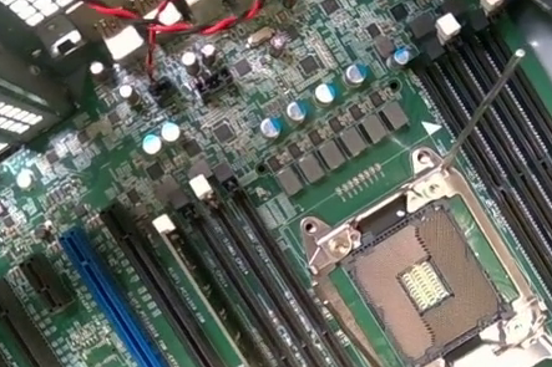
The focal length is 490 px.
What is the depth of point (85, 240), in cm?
20.7
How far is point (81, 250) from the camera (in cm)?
20.1
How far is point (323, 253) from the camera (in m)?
0.209
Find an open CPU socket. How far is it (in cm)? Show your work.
Pixel: (424, 281)
Endpoints: (349, 335), (505, 240)
Apparent size = √((505 - 349)² + (335 - 240)²) = 183 px
Actual size ≈ 7.9 cm
Depth = focal length × actual size / apparent size = 490 × 7.9 / 183 = 21.2 cm
